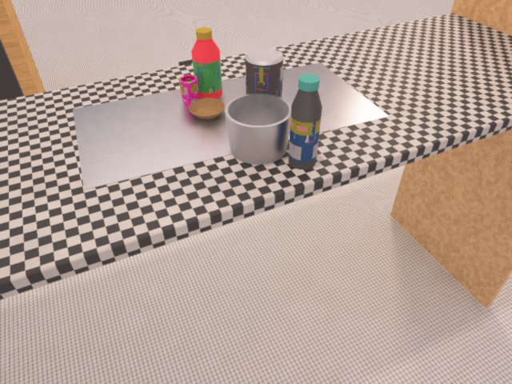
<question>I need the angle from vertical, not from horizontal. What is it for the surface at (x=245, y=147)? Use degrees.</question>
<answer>5°</answer>
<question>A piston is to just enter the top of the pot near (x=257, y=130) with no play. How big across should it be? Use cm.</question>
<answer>9.9 centimeters</answer>
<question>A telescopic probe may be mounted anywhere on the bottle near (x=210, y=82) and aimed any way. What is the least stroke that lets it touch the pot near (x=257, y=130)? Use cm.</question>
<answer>13.9 centimeters</answer>
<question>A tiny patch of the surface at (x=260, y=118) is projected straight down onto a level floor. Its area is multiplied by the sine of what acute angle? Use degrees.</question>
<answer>5°</answer>
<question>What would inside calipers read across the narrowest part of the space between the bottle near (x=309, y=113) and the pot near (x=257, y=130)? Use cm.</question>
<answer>0.5 centimeters</answer>
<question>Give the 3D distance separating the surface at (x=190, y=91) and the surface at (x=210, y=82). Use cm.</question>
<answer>4.6 centimeters</answer>
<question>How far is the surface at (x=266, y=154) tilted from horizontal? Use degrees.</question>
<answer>84°</answer>
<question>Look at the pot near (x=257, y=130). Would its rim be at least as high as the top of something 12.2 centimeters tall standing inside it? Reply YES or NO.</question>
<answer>NO</answer>
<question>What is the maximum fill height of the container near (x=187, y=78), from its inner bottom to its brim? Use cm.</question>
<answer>4.9 centimeters</answer>
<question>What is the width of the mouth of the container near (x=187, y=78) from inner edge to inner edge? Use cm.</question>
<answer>2.7 centimeters</answer>
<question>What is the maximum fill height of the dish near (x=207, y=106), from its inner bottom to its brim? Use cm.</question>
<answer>1.2 centimeters</answer>
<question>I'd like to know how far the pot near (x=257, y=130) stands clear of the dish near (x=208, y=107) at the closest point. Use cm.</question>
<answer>6.6 centimeters</answer>
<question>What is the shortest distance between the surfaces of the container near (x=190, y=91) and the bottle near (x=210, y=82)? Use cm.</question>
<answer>0.6 centimeters</answer>
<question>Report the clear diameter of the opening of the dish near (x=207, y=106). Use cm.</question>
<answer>6.6 centimeters</answer>
